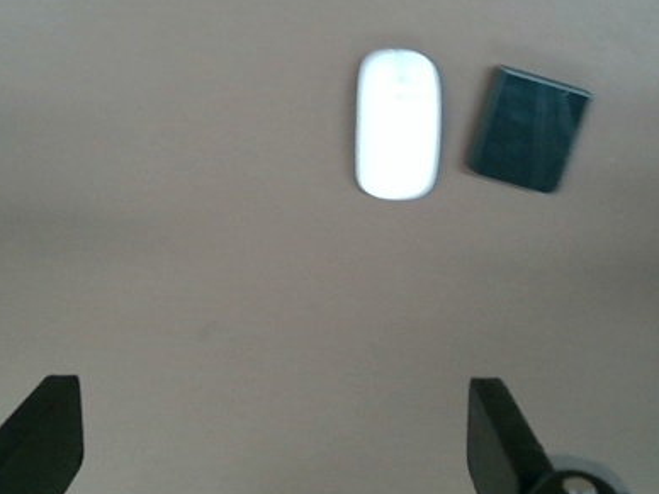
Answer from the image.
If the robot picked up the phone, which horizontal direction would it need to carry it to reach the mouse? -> left
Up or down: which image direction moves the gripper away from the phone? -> down
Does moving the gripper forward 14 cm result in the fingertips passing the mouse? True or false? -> False
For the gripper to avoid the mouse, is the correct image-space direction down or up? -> down
